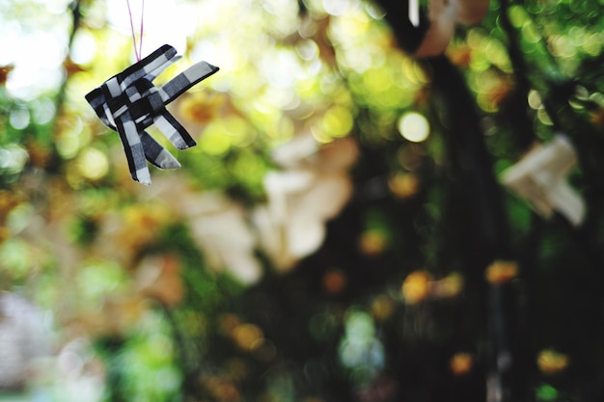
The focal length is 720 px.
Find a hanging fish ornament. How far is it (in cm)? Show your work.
Position in the image: (147, 109)
Opposite edges: (132, 178), (164, 44)
Size in pixels = √((164 − 132)² + (178 − 44)²) = 138 px
True size ≈ 10.2 cm
Distance from the camera = focal length × true size / size in pixels = 720 × 10.2 / 138 = 53.2 cm
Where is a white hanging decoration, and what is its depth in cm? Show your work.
Position in the image: (547, 179)
Opposite edges: (530, 150), (575, 226)
Size in pixels = √((575 − 530)² + (226 − 150)²) = 88 px
True size ≈ 8.8 cm
Distance from the camera = focal length × true size / size in pixels = 720 × 8.8 / 88 = 72.0 cm
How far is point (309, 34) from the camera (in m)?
0.894
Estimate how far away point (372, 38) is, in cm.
100.1
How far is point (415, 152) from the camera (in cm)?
97.8
